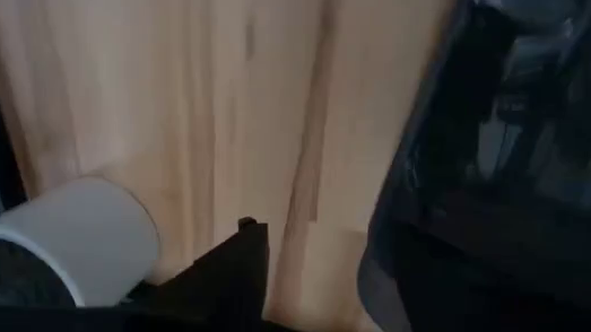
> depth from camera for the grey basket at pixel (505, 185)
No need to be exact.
18 cm
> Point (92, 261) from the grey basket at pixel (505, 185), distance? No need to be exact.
25 cm
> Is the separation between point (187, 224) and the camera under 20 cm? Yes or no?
no
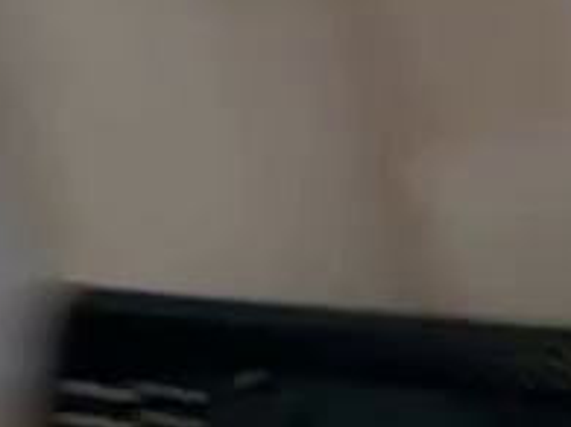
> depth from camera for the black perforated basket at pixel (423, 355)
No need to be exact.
22 cm
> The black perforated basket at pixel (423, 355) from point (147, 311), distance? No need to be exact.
7 cm
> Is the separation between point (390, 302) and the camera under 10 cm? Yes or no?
no
